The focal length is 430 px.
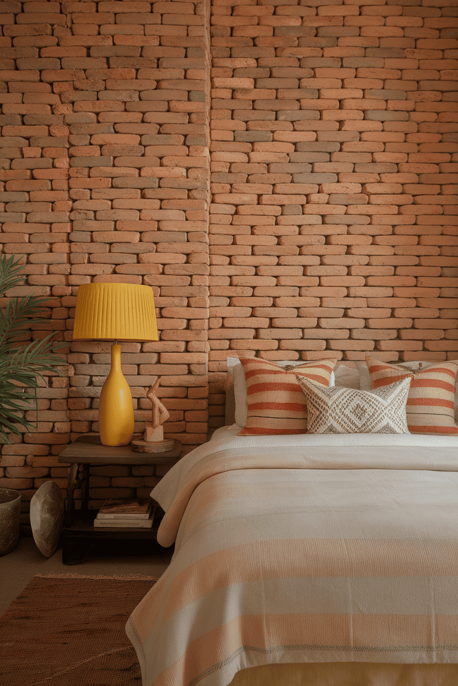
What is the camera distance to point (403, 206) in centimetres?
306

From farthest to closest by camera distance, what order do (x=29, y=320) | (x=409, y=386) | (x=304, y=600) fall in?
(x=29, y=320) > (x=409, y=386) > (x=304, y=600)

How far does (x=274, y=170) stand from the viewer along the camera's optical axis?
3035 mm

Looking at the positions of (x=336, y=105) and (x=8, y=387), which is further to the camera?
(x=336, y=105)

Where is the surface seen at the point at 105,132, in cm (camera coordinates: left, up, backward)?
(79, 136, -281)

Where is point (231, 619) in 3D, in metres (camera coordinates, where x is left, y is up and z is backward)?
(-0.01, -0.65, -1.02)

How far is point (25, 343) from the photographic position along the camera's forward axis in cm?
281

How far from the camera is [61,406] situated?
2.82m

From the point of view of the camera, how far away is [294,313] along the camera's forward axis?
3033 millimetres

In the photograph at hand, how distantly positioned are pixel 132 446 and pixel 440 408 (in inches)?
66.9

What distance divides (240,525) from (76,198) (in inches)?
95.3

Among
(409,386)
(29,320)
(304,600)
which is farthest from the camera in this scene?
(29,320)

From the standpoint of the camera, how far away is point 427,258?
121 inches

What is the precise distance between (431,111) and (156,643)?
137 inches

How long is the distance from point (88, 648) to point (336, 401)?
1484 mm

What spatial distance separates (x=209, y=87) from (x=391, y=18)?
1.37m

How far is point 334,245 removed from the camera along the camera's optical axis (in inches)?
120

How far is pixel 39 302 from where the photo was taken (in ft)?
8.76

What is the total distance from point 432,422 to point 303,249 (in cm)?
143

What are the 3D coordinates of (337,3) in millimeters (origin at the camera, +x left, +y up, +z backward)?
(-751, 2365, -3020)

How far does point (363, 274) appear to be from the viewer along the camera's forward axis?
3055 mm

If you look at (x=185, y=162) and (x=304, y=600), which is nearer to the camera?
(x=304, y=600)

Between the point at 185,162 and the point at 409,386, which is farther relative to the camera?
the point at 185,162
